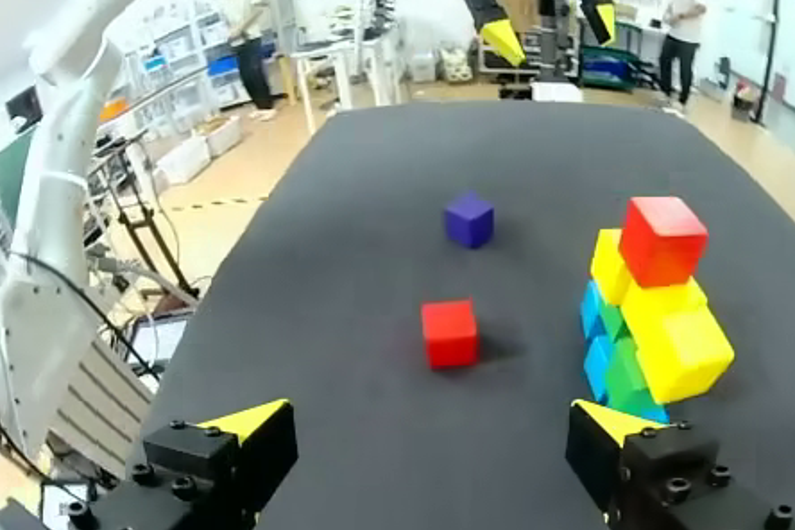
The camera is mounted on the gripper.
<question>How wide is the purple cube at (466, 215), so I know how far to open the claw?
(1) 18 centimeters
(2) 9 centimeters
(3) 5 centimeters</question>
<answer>(3) 5 centimeters</answer>
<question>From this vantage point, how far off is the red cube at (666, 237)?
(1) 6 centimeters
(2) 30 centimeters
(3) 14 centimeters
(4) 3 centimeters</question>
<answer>(3) 14 centimeters</answer>
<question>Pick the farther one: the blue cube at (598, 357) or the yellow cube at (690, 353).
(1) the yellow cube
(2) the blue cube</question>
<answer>(2) the blue cube</answer>
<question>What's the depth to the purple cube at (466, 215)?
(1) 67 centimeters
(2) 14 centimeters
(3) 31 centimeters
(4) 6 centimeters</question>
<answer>(3) 31 centimeters</answer>
